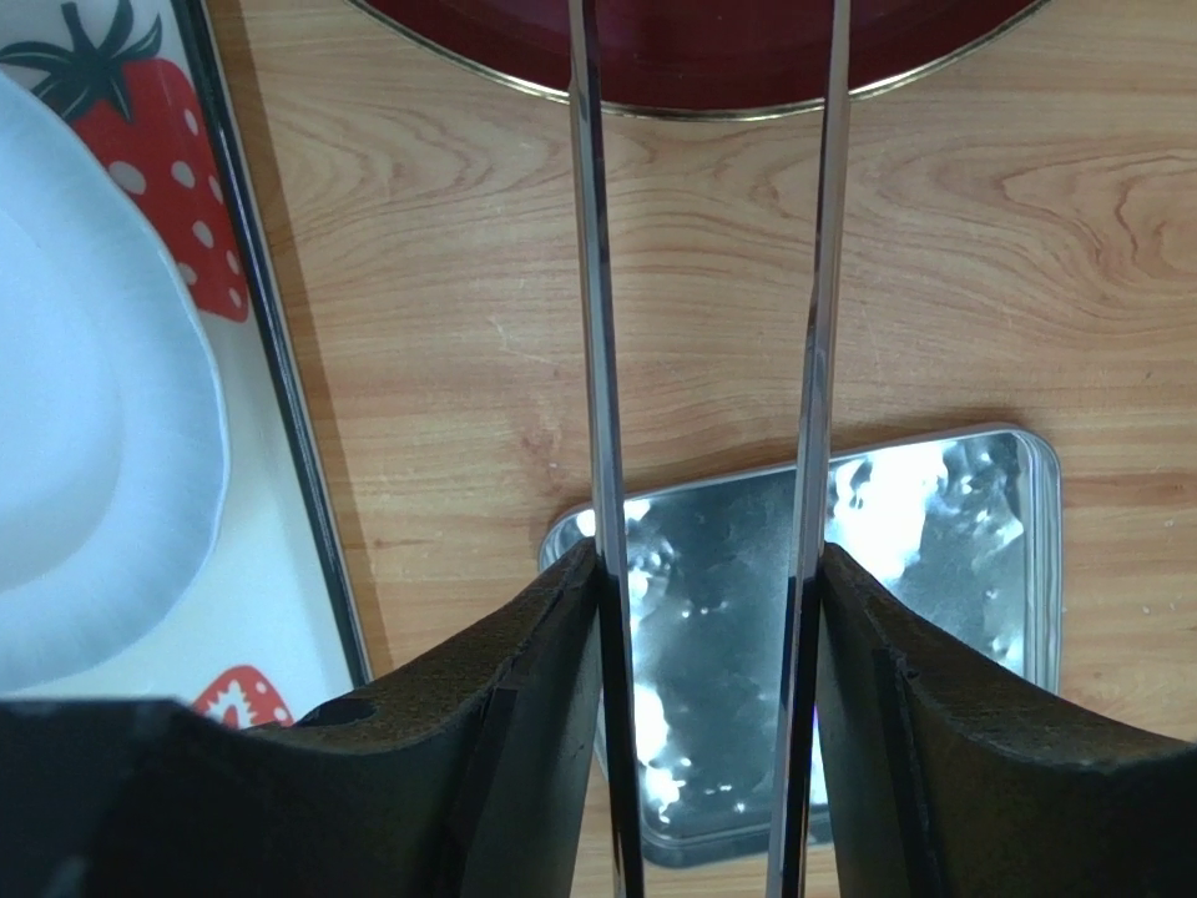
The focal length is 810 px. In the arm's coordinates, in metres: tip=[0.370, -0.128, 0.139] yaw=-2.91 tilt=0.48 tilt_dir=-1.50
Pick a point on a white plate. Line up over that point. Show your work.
White plate: at (35, 413)
Spot straight below the gripper: (681, 360)
Offset right in the image: about -0.199 m
Offset up in the image: about -0.010 m
Image right, in the arm's axes = (cos(yaw), sin(yaw)) = (cos(-2.91), sin(-2.91)) = (-0.973, -0.230)
Image up, in the arm's axes = (-sin(yaw), cos(yaw)) = (0.230, -0.973)
Move = offset right * image right + offset up * image up = -0.199 * (-0.973, -0.230) + (-0.010) * (0.230, -0.973) = (0.191, 0.056) m
Goal = tip + move = (0.370, -0.128) + (0.191, 0.056) = (0.561, -0.072) m
Length of the move = sqrt(0.191^2 + 0.056^2) = 0.199 m
Lined up already (within 0.02 m)? 0.199 >= 0.02, so no
